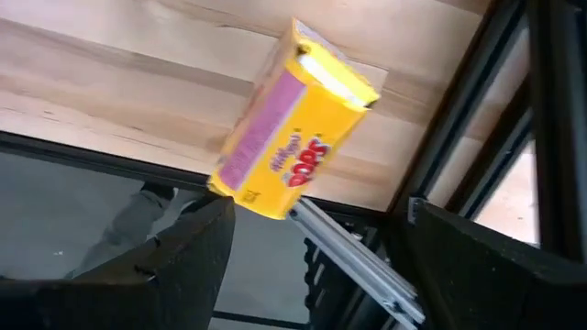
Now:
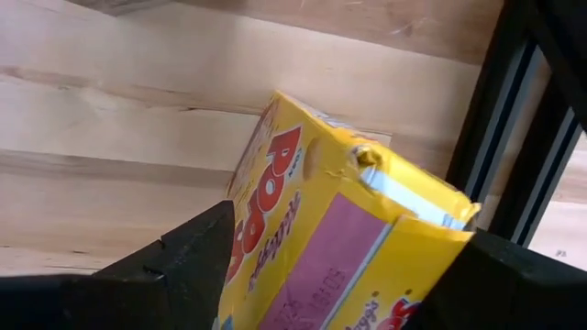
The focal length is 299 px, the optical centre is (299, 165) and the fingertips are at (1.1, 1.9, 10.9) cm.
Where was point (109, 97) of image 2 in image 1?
[165, 8]
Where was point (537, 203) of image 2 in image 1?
[510, 152]
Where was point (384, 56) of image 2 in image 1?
out of view
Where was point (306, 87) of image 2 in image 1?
[320, 18]
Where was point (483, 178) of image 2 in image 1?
[461, 119]
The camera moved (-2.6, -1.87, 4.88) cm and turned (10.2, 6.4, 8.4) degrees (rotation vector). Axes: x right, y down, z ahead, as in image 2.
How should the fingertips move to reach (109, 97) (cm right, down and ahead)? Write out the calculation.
In image 1: (165, 8)
Lens distortion: small, but the shift is too small to rely on once the turn is undone
Estimated depth ≈ 15.2 cm
Right of the camera = (x - centre x) * depth / focal length = (109 - 299) * 15.2 / 299 = -9.7 cm
Down from the camera = (y - centre y) * depth / focal length = (97 - 165) * 15.2 / 299 = -3.5 cm
From the fingertips = (right, down, depth) - fingertips = (-9.7, -3.5, 15.2) - (1.1, 1.9, 10.9) = (-10.8, -5.4, 4.3) cm
Would closing now pinch that exact spot? no
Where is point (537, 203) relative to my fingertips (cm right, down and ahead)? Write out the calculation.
In image 1: (510, 152)
Lens distortion: small
With the camera's turn undone = (510, 152) rotated by (-10.2, -6.4, -8.4) degrees = (463, 178)
Parallax in x = 463 - 537 = -74 px
Pixels from centre = 463 - 299 = 164 px
Depth = (focal length * move right - pixels from centre * move ahead) / parallax = (299 * (-2.6) - 164 * 4.88) / (-74) = (-777.4 - 800.32) / (-74) = -1577.72 / (-74) = 21.3 cm
Right of the camera ≈ 17.2 cm
Down from the camera ≈ 2.8 cm
From the fingertips = (right, down, depth) - fingertips = (17.2, 2.8, 21.3) - (1.1, 1.9, 10.9) = (16.1, 0.9, 10.4) cm
Would closing now pinch that exact spot? no
